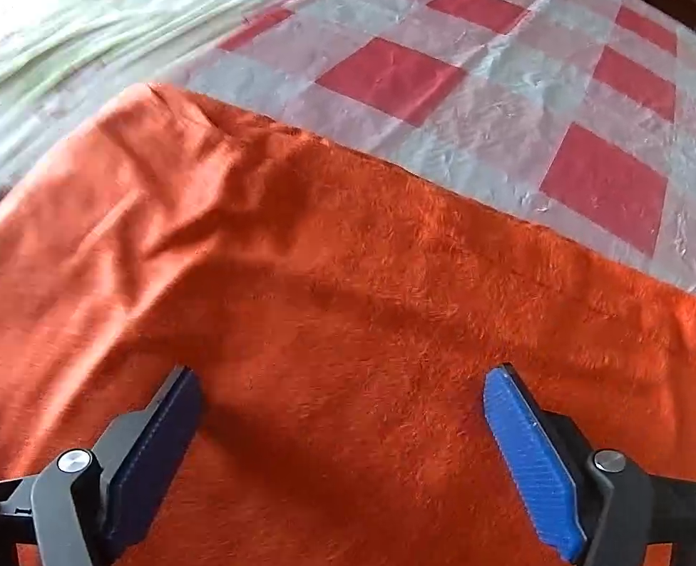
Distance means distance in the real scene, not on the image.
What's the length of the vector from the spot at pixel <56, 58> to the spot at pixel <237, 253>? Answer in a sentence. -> As the crow flies, the spot at pixel <56, 58> to the spot at pixel <237, 253> is 53.3 centimeters.
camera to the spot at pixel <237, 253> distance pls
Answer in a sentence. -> The camera is separated from the spot at pixel <237, 253> by 14.3 centimeters.
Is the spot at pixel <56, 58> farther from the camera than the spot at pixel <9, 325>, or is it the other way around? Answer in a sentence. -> For the spot at pixel <56, 58> versus the spot at pixel <9, 325>, the deeper object is the spot at pixel <56, 58>.
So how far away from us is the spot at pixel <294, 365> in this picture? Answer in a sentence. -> The range from the camera to the spot at pixel <294, 365> is 12.8 centimeters.
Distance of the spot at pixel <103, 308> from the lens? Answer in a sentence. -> The range from the camera to the spot at pixel <103, 308> is 13.5 centimeters.
